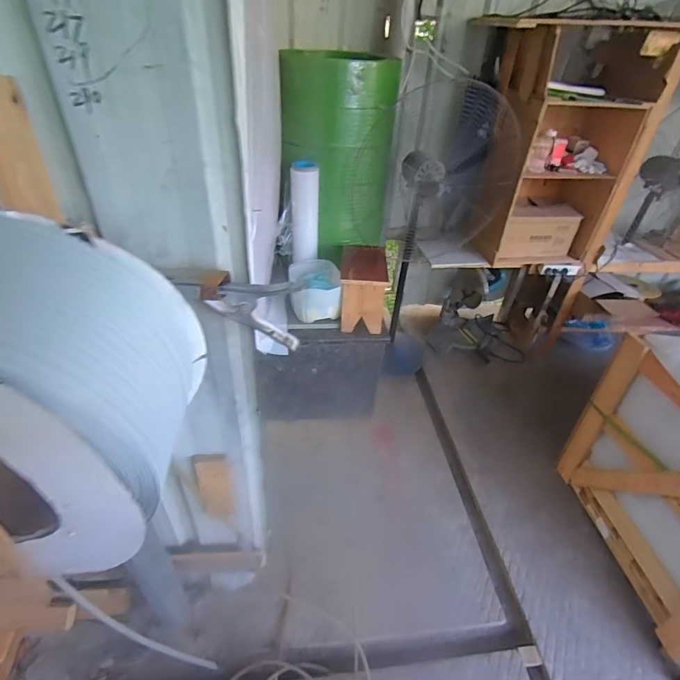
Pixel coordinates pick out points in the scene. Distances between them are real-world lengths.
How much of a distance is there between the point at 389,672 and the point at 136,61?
5.122 feet

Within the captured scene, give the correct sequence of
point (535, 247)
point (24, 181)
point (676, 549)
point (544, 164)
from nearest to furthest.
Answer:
point (24, 181), point (676, 549), point (544, 164), point (535, 247)

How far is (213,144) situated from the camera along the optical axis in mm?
507

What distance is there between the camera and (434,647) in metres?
1.296

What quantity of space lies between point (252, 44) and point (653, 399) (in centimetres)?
172.6

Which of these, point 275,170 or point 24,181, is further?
point 275,170

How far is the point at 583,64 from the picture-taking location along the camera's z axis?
7.191 feet

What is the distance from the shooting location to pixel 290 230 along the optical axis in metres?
1.713

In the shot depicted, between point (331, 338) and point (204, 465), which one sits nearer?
point (204, 465)

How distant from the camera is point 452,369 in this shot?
244.3 centimetres

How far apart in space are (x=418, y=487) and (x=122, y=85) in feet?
5.413

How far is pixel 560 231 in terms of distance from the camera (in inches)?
85.88

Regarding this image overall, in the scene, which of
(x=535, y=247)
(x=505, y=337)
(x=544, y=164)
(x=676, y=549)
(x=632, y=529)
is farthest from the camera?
(x=505, y=337)

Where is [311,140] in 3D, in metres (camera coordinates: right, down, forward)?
(-0.121, -0.832, 1.675)

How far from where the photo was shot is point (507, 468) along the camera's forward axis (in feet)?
5.897

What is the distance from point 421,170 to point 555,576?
171.0 cm

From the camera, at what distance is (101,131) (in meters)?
0.486

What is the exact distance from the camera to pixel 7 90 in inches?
15.64

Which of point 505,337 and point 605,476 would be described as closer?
point 605,476

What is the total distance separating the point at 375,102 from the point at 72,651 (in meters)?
2.210

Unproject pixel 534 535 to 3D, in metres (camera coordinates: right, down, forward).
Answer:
(0.758, 0.764, 1.565)

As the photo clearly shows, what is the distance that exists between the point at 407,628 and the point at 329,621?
25.6cm

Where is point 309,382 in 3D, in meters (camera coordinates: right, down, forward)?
(-0.139, 0.189, 1.799)
